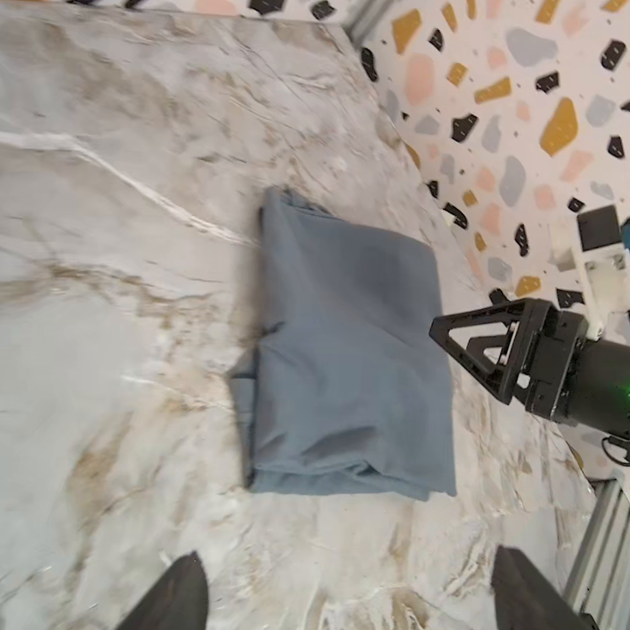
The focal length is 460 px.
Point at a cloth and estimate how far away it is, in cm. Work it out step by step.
Location: (340, 381)
Edge pixels: (339, 492), (353, 225)
Size in the image = sqrt((353 - 339)**2 + (492 - 225)**2) = 267 px
Real size ~ 25.9 cm
Depth = focal length * real size / size in the image = 460 * 25.9 / 267 = 44.6 cm
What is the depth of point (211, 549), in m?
0.311
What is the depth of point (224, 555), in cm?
31.6
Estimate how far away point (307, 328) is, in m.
0.424
